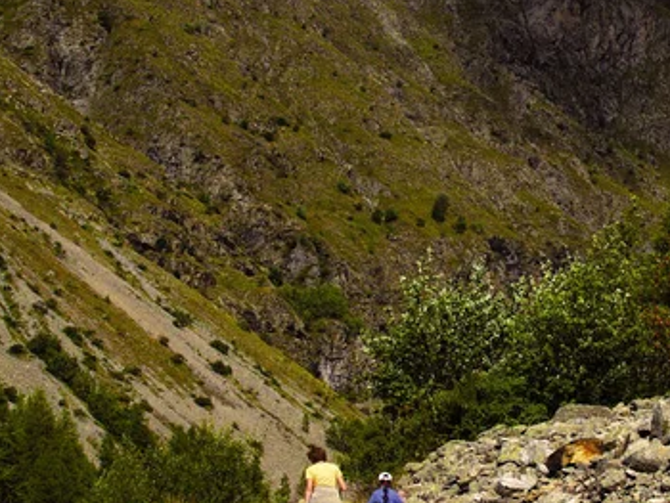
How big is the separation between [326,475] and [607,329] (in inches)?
835

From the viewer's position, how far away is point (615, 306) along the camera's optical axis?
130 ft

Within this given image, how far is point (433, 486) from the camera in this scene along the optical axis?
26.5 m

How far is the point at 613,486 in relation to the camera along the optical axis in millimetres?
20681

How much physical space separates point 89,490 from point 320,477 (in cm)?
4518

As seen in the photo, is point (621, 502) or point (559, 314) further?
point (559, 314)

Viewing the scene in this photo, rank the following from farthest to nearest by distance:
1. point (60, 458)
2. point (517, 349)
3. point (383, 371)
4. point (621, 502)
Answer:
point (60, 458) > point (383, 371) > point (517, 349) > point (621, 502)

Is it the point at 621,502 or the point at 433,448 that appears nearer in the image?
the point at 621,502

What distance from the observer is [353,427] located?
139ft

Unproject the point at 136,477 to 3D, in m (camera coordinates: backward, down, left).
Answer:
(-54.49, 12.88, 11.24)

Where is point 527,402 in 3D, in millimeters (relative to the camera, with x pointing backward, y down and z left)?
(-36754, 5941, -7555)

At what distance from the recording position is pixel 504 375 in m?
38.8

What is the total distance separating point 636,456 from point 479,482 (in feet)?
16.6

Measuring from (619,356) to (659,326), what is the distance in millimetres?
3030

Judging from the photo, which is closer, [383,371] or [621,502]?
[621,502]

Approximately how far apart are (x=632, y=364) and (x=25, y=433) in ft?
152

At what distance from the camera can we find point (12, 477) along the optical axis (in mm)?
43348

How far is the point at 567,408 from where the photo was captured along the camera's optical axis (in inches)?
1165

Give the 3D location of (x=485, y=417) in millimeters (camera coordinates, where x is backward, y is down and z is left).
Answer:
(-35517, 6311, -5690)

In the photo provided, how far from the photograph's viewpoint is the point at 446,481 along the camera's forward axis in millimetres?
26645

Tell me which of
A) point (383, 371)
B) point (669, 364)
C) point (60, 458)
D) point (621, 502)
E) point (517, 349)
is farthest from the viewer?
point (60, 458)

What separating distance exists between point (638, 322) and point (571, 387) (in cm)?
376

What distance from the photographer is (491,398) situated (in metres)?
36.3
